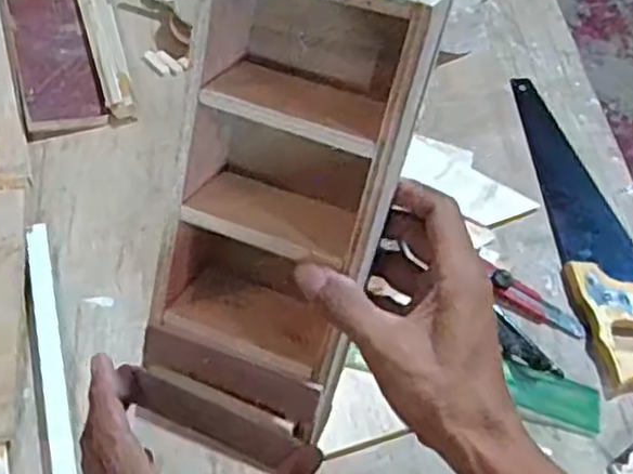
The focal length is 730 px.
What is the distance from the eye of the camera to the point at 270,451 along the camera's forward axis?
0.414 m

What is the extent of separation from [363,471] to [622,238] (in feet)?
1.312

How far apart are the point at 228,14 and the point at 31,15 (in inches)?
25.08

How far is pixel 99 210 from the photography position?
2.662 ft

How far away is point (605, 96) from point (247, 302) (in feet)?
5.092

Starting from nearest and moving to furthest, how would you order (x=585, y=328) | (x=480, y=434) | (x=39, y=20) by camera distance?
(x=480, y=434) < (x=585, y=328) < (x=39, y=20)

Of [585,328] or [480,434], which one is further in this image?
[585,328]

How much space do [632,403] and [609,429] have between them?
40mm

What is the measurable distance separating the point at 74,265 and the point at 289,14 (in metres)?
0.482

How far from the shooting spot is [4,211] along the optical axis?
2.504ft

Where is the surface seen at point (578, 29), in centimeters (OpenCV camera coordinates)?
(67.8, -54.1, 187.5)

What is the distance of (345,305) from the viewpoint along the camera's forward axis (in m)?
0.362

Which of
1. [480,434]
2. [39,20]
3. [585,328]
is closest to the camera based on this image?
[480,434]

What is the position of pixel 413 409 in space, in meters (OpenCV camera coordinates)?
(0.046, 0.082, 0.358)

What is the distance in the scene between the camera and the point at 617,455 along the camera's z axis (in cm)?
73.5

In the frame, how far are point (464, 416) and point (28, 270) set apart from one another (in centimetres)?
53.4

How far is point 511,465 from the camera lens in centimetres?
35.4

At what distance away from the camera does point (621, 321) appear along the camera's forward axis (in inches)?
30.80

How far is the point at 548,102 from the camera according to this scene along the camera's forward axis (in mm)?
946

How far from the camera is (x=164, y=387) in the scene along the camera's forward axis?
0.428m

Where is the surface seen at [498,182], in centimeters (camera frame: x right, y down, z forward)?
(21.5, -6.7, 87.0)
